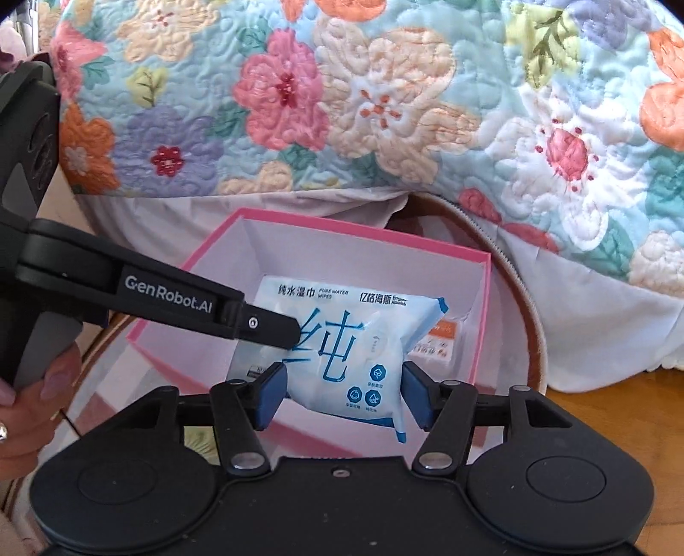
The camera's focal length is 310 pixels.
Identify whichever of the surface at (175, 316) and the surface at (143, 336) lies farther from the camera.
A: the surface at (143, 336)
B: the surface at (175, 316)
A
please estimate depth for the surface at (215, 59)
A: 5.5 inches
B: 11.5 inches
B
Is the camera closer to the surface at (517, 455) than to the surface at (106, 368)?
A: No
B: Yes
B
Which is farther out, the surface at (422, 28) or the surface at (170, 72)?
A: the surface at (170, 72)
B: the surface at (422, 28)
A
